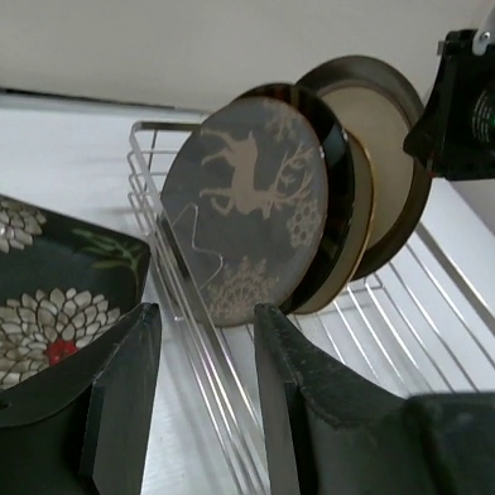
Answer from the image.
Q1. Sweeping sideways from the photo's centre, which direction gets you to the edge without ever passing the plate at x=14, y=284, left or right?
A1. right

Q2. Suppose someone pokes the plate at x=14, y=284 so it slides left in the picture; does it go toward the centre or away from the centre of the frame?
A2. away from the centre

